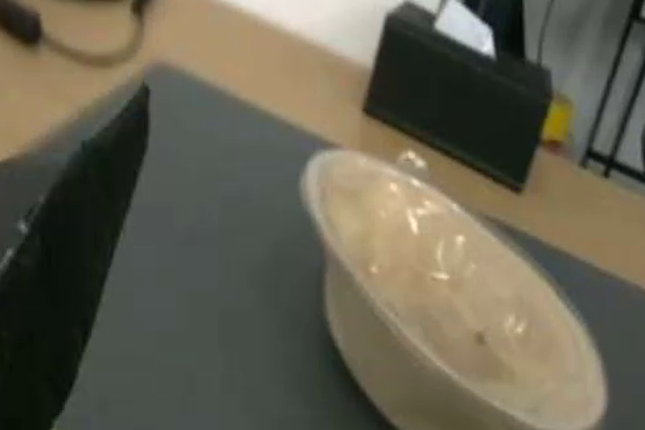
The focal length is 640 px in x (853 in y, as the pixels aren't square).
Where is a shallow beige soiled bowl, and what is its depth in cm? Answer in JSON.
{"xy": [451, 328], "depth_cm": 42.4}
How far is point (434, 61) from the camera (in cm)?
73.4
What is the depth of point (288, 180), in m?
0.57
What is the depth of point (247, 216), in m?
0.50
